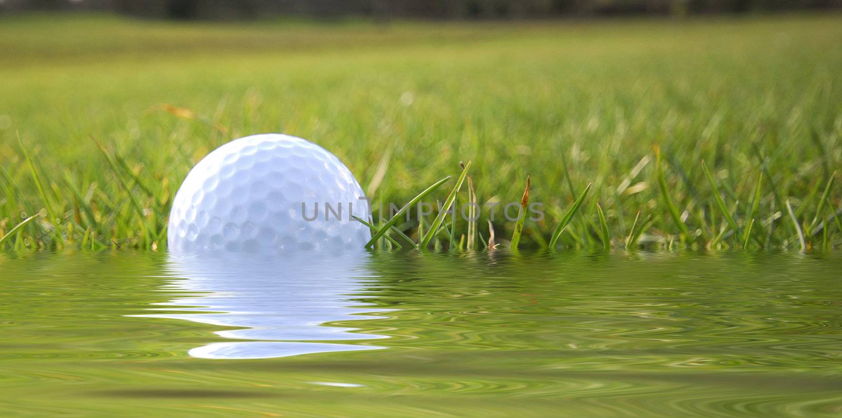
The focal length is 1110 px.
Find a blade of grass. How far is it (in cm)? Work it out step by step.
Position in the image: (667, 195)
Edge pixels: (655, 147), (684, 235)
Size in pixels = sqrt((684 - 655)^2 + (235 - 147)^2) = 93 px
Physical size: about 1.9 cm
Depth = focal length * physical size / size in pixels = 1110 * 1.9 / 93 = 22.7 cm
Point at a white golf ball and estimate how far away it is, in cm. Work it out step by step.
Position in the image: (268, 200)
Edge pixels: (173, 203), (364, 196)
Size in pixels = sqrt((364 - 173)^2 + (203 - 196)^2) = 191 px
Physical size: about 4.1 cm
Depth = focal length * physical size / size in pixels = 1110 * 4.1 / 191 = 23.8 cm
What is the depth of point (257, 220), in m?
0.234
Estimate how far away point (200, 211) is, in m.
0.240
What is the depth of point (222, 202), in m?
0.242
